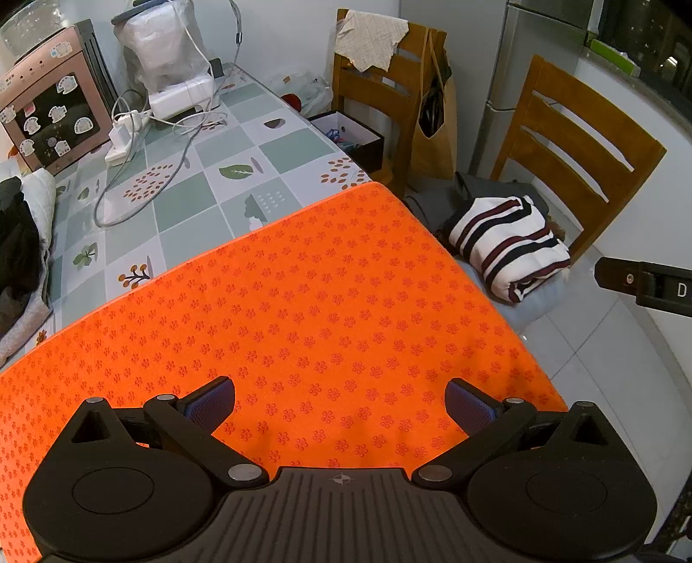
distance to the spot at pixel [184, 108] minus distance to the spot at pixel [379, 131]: -46.5 centimetres
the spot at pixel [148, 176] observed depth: 48.2 centimetres
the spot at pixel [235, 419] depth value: 28.3 centimetres
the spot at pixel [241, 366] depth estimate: 31.0 centimetres
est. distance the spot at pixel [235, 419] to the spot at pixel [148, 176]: 46.7 centimetres
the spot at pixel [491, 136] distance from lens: 92.1 centimetres
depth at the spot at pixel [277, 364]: 31.0 centimetres
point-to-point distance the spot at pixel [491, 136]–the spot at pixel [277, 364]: 104.6 centimetres
